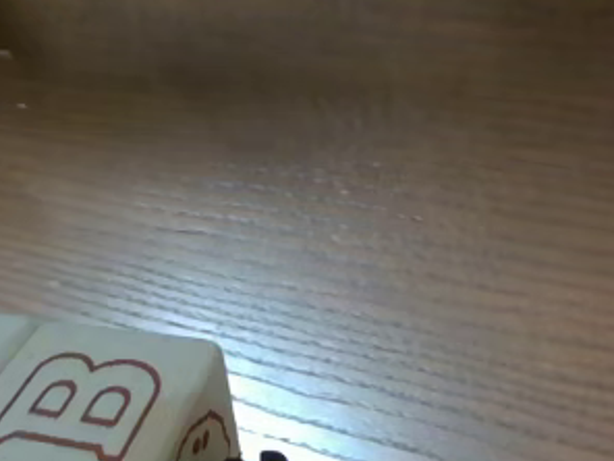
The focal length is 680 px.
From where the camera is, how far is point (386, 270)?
0.202 metres

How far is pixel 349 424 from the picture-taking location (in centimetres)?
20.8

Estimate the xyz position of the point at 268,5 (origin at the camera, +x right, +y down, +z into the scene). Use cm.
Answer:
(-1.2, -6.5, 20.0)

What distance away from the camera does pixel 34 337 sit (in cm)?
9.5

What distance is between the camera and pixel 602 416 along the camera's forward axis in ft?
0.647

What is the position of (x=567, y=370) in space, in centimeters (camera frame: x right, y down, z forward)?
(7.3, 4.0, 19.8)

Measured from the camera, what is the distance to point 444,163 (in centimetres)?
19.7

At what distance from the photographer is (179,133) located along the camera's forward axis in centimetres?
20.7

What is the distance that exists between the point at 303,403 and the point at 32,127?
0.125 m

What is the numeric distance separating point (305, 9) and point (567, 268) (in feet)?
0.341

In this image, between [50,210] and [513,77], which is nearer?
[513,77]

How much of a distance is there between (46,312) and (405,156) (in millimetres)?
127

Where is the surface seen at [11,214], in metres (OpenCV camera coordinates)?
(-0.099, -0.005, 0.217)

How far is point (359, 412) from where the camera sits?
20.7 cm

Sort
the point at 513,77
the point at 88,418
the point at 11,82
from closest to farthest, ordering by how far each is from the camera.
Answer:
1. the point at 88,418
2. the point at 513,77
3. the point at 11,82

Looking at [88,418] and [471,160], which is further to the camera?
[471,160]

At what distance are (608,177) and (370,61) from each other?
72 millimetres

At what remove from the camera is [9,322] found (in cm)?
9.7

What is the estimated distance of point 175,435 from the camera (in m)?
0.081

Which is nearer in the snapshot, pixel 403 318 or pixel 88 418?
pixel 88 418

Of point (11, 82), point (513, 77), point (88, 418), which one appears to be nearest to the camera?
point (88, 418)

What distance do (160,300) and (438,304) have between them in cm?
8.6
